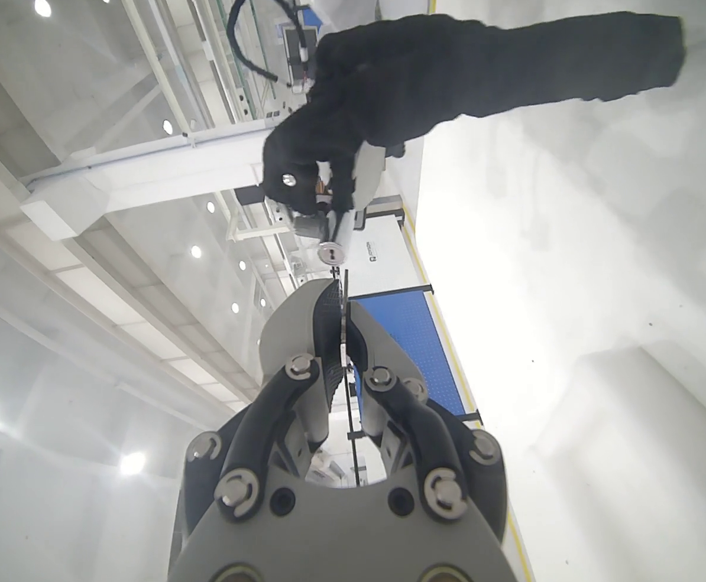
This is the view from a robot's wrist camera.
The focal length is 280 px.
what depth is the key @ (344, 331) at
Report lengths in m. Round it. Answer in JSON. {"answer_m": 0.12}
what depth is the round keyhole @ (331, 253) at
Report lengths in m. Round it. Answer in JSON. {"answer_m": 0.16}
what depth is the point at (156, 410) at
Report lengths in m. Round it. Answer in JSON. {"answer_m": 4.82}
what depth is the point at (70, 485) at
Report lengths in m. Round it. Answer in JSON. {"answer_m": 3.21}
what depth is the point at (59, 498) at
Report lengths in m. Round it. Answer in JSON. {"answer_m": 3.03}
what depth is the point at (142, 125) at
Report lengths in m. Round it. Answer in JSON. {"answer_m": 3.90}
